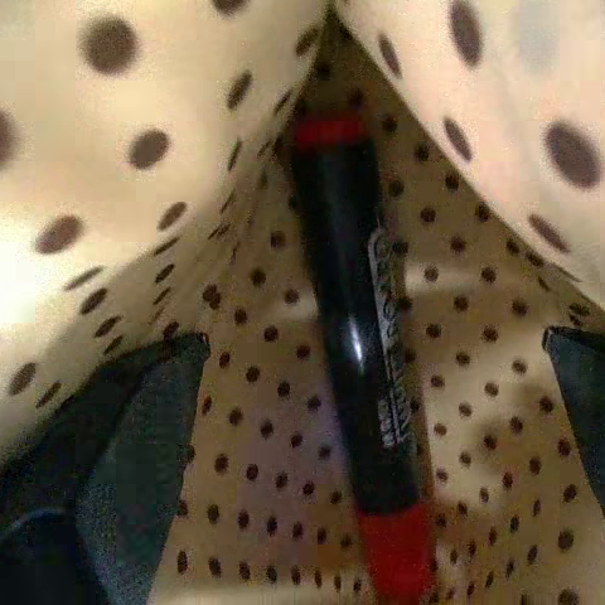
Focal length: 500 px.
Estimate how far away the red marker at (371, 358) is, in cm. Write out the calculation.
Real span ≈ 1.8 cm
Opposite edges: (328, 366), (401, 354)
Apparent span = √((401 − 328)² + (366 − 354)²) = 74 px
Depth = focal length × real span ÷ apparent span = 500 × 1.8 ÷ 74 = 12.2 cm
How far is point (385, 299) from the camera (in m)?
0.118
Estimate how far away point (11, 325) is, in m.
0.060
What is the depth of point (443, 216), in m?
0.126
